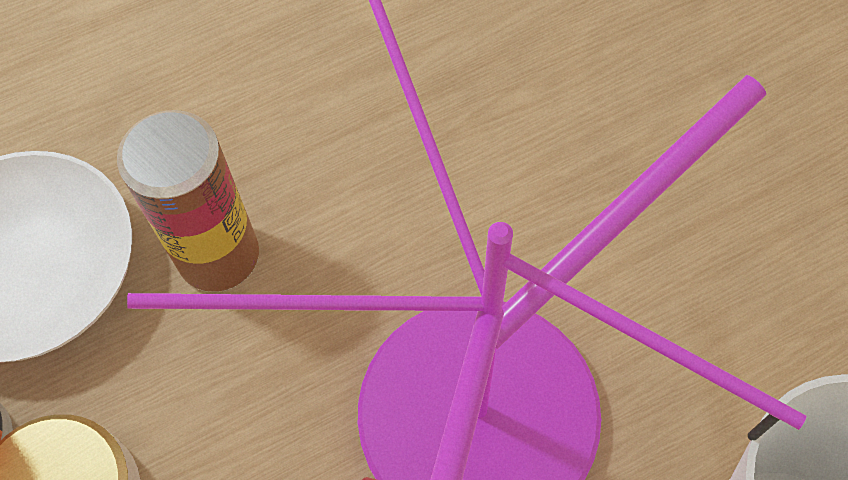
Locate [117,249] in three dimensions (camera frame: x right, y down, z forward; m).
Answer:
(-0.192, 0.006, 0.616)

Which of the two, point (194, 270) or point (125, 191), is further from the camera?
point (125, 191)

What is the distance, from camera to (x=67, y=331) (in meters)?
0.59

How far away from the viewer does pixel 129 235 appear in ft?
1.96

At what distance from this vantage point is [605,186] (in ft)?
2.12

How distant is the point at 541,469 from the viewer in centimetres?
55.4

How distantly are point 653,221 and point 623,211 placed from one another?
19.5cm

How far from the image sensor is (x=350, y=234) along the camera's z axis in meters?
0.64

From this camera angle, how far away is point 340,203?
0.65 metres

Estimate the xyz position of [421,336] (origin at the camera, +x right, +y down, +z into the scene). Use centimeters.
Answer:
(-0.2, 5.8, 58.9)

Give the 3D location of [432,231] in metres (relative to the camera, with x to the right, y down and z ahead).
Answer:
(0.005, -0.005, 0.635)

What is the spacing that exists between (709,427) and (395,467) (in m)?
0.19

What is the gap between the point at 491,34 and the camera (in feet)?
2.30

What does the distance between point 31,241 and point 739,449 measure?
0.46 m

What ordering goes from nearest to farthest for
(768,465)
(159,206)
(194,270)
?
(768,465) < (159,206) < (194,270)

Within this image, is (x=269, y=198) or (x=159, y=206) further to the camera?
(x=269, y=198)

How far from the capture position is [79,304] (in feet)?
2.01

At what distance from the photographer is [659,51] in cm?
69.3

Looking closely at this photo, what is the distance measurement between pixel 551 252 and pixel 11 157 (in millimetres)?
348

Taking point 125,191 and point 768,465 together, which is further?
point 125,191

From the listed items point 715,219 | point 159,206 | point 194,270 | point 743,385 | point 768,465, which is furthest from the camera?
point 715,219

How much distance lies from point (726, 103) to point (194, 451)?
0.35 meters

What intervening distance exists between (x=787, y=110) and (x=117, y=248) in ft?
1.49
